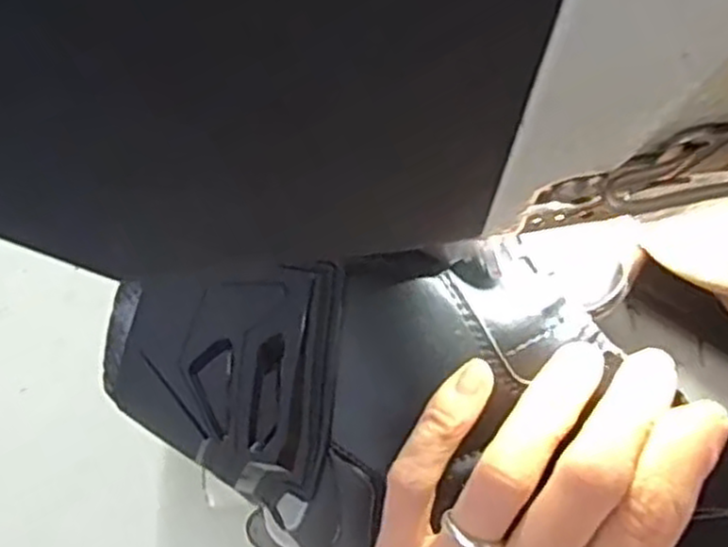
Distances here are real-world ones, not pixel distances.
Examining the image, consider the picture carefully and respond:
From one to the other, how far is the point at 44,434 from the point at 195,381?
230 mm

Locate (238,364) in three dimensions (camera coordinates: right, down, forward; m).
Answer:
(-0.043, 0.031, 0.254)

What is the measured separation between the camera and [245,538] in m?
0.39

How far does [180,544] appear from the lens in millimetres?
398

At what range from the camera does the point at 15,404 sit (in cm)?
44.6

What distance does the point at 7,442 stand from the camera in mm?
437

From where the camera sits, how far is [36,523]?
420mm

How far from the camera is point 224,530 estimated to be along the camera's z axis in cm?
39.6

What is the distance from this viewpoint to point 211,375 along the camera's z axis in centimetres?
26.1

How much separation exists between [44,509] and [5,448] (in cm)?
4.6

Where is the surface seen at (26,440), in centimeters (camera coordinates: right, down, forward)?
(-20.5, 10.2, 43.9)

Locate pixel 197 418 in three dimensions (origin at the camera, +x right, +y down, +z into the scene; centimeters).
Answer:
(-6.3, 5.4, 27.7)

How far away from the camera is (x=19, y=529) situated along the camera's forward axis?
16.43 inches

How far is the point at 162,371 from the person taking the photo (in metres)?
0.27
